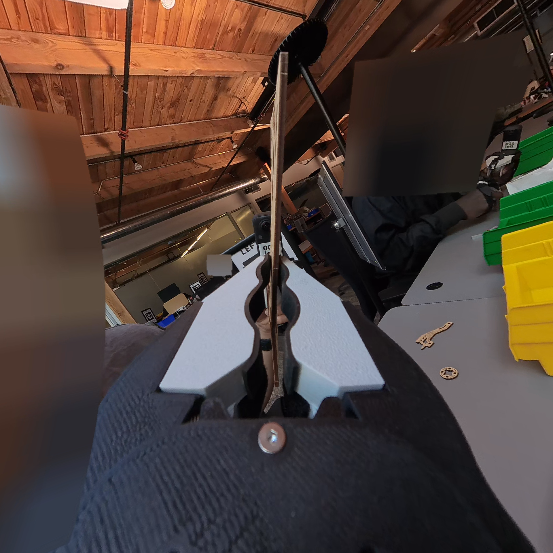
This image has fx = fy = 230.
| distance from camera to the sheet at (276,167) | 11 cm. |
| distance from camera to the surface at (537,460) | 21 cm. |
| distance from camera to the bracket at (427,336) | 41 cm. |
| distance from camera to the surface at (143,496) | 4 cm. |
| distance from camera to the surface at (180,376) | 7 cm. |
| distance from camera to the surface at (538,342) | 24 cm. |
